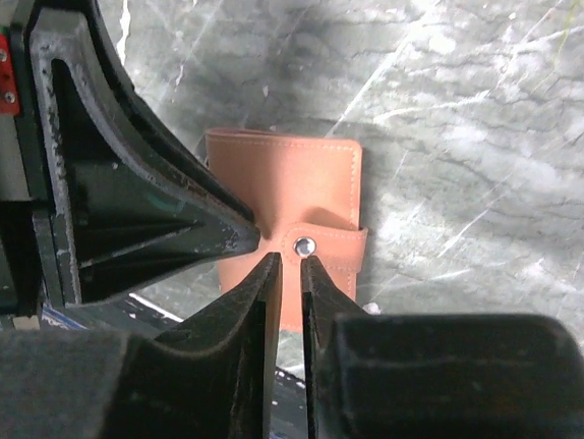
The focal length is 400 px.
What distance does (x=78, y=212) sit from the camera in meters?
0.14

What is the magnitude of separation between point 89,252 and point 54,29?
75 mm

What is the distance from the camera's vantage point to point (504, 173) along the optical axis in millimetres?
164

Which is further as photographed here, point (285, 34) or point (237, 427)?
point (285, 34)

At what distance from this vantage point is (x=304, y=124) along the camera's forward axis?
0.19 meters

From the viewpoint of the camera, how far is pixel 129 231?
0.15 m

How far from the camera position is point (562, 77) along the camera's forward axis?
0.471ft

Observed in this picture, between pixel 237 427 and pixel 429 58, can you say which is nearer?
pixel 237 427

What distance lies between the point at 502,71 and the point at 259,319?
0.13m

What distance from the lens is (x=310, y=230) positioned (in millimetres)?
188

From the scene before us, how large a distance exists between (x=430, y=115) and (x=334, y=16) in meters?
0.06

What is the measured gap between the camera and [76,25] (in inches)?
3.85

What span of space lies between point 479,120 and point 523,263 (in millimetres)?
68

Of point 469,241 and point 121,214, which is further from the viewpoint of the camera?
point 469,241

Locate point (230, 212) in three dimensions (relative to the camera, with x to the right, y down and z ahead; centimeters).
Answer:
(-2.6, -0.3, 17.0)

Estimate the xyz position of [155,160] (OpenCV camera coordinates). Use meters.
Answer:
(-0.046, -0.020, 0.134)

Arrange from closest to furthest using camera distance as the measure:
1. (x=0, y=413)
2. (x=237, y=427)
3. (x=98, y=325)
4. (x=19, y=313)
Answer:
1. (x=0, y=413)
2. (x=237, y=427)
3. (x=19, y=313)
4. (x=98, y=325)

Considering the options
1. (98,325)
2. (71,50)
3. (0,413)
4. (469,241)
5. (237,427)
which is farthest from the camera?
(98,325)

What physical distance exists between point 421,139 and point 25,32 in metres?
0.14

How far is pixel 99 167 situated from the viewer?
126mm

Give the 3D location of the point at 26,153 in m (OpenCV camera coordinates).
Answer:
(-0.069, -0.017, 0.106)

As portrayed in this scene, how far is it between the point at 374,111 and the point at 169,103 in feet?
0.36

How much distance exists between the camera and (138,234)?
15.2 cm
